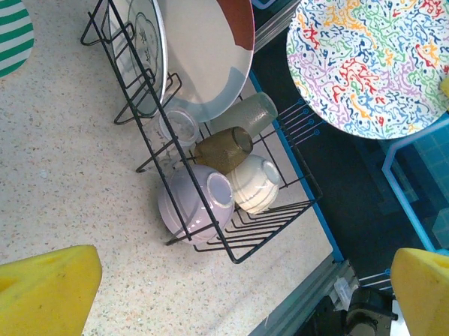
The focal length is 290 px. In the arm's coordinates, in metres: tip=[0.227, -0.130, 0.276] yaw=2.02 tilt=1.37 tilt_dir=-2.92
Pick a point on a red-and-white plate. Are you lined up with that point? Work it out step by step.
Red-and-white plate: at (203, 43)
Where the gripper would land, going straight down: below the picture
Error right in the picture: about 0.025 m
Error up in the picture: about 0.370 m
Picture right, in the arm's axes = (cos(yaw), sin(yaw)) = (cos(2.02), sin(2.02)) = (-0.434, 0.901)
Picture up, in the arm's axes = (-sin(yaw), cos(yaw)) = (-0.901, -0.434)
Move = error right * picture right + error up * picture up = 0.025 * (-0.434, 0.901) + 0.370 * (-0.901, -0.434) = (-0.344, -0.138) m
New position = tip + move = (0.227, -0.130) + (-0.344, -0.138) = (-0.117, -0.268) m
Distance to move = sqrt((-0.344)^2 + (-0.138)^2) = 0.371 m
Lined up (within 0.02 m)? 0.371 >= 0.02, so no
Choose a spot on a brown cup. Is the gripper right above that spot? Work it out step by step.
Brown cup: at (224, 148)
Where the gripper would land, going straight down: below the picture
Error right in the picture: about 0.147 m
Error up in the picture: about 0.296 m
Picture right, in the arm's axes = (cos(yaw), sin(yaw)) = (cos(2.02), sin(2.02)) = (-0.434, 0.901)
Picture up, in the arm's axes = (-sin(yaw), cos(yaw)) = (-0.901, -0.434)
Move = error right * picture right + error up * picture up = 0.147 * (-0.434, 0.901) + 0.296 * (-0.901, -0.434) = (-0.330, 0.004) m
New position = tip + move = (0.227, -0.130) + (-0.330, 0.004) = (-0.103, -0.126) m
Distance to move = sqrt((-0.330)^2 + 0.004^2) = 0.330 m
Lined up (within 0.02 m)? 0.330 >= 0.02, so no
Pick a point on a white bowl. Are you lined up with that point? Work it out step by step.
White bowl: at (253, 184)
Where the gripper would land, going straight down: below the picture
Error right in the picture: about 0.232 m
Error up in the picture: about 0.282 m
Picture right, in the arm's axes = (cos(yaw), sin(yaw)) = (cos(2.02), sin(2.02)) = (-0.434, 0.901)
Picture up, in the arm's axes = (-sin(yaw), cos(yaw)) = (-0.901, -0.434)
Move = error right * picture right + error up * picture up = 0.232 * (-0.434, 0.901) + 0.282 * (-0.901, -0.434) = (-0.355, 0.087) m
New position = tip + move = (0.227, -0.130) + (-0.355, 0.087) = (-0.128, -0.043) m
Distance to move = sqrt((-0.355)^2 + 0.087^2) = 0.366 m
Lined up (within 0.02 m)? 0.366 >= 0.02, so no
